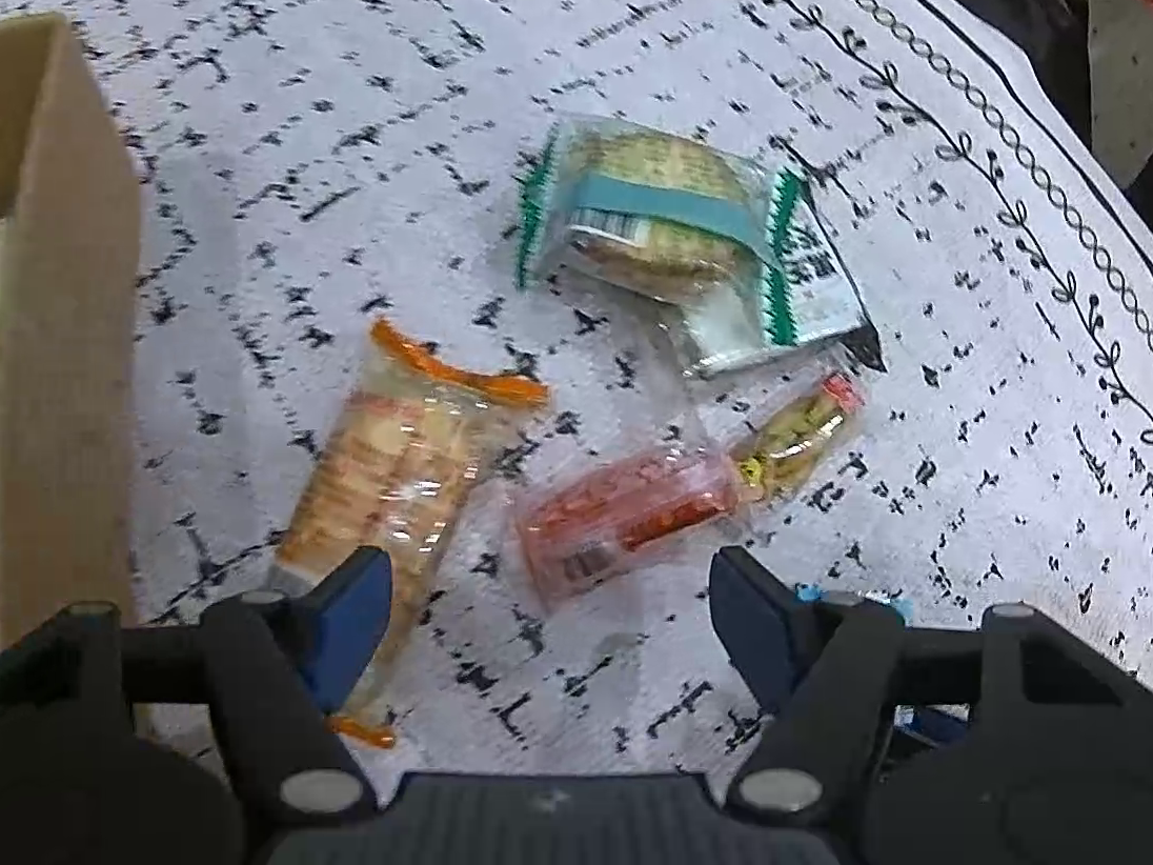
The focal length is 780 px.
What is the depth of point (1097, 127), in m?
0.559
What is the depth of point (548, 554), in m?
0.190
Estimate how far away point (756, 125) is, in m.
0.274
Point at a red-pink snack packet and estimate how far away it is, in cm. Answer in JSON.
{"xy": [624, 521], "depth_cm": 18.4}
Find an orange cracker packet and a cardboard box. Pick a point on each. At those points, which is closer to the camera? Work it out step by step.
Orange cracker packet: pixel (392, 484), depth: about 18.4 cm
Cardboard box: pixel (66, 263), depth: about 15.6 cm
Compare the depths: 15.6 < 18.4
Answer: cardboard box
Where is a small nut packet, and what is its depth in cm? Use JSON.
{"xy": [797, 431], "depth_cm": 20.6}
